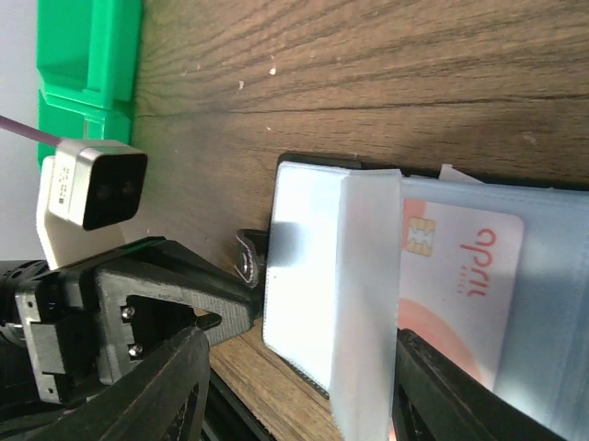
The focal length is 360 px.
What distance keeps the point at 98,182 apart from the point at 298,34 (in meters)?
0.122

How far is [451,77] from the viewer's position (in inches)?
4.54

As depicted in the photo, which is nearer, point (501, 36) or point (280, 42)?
point (501, 36)

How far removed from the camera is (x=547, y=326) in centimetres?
8.5

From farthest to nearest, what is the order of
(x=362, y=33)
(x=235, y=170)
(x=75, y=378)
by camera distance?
(x=235, y=170), (x=75, y=378), (x=362, y=33)

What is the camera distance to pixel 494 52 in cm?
10.5

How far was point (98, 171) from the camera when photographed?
17.4 centimetres

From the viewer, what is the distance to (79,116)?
0.499 meters

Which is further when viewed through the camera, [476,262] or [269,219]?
[269,219]

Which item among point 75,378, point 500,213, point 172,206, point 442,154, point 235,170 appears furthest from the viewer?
point 172,206

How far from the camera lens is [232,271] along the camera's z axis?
0.232 m

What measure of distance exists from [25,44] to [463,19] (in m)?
0.662

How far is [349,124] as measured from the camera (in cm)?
15.0

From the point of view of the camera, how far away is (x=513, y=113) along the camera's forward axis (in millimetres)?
101

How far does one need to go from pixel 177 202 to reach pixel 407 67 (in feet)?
0.749

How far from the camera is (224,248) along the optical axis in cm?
24.0

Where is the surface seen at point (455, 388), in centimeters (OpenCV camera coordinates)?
(2.8, 2.9, 6.2)

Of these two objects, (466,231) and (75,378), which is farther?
(75,378)

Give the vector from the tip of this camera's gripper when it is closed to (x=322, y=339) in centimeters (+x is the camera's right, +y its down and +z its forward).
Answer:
(1.1, 1.6, 5.6)

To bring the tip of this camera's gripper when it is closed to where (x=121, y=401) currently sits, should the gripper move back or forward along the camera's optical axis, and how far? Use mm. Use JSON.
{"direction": "back", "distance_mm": 38}

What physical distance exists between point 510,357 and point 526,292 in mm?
18

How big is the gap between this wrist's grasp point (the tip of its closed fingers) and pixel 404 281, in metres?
0.042

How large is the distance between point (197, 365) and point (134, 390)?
29 millimetres

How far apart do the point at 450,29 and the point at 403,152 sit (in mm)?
41

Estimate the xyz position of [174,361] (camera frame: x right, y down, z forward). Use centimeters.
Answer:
(-2.4, 2.9, 7.3)

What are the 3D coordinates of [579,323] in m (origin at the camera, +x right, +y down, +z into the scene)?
(0.065, 0.024, 0.081)

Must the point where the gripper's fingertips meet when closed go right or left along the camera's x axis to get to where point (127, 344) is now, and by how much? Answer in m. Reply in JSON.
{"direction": "left", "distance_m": 0.086}
